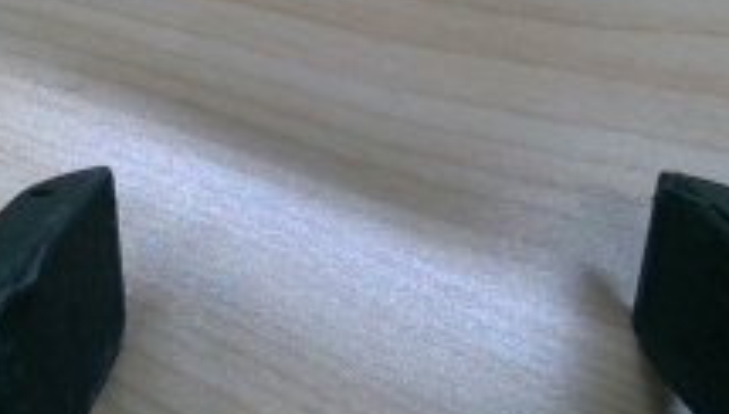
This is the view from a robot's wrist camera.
distance from camera to pixel (x=323, y=371)? No need to be exact. Spell it out.
Answer: ten centimetres
Determine whether pixel (x=25, y=398) or pixel (x=198, y=395) is closer to the camera.
Answer: pixel (x=25, y=398)
Roughly how far is pixel (x=218, y=198) from pixel (x=557, y=276) in the actual scene? No need to be exact. Spell it out.
Answer: five centimetres
What depth does the camera see pixel (x=22, y=337) at? No need to be exact. Spell it out.
Answer: six centimetres
